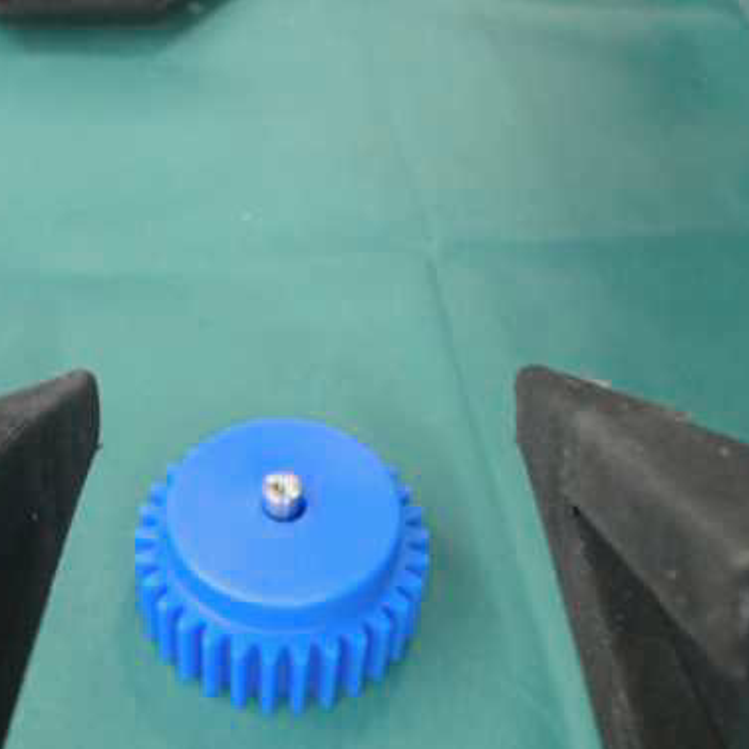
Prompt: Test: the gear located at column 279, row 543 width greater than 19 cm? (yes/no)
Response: no

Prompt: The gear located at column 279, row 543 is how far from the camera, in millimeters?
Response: 375

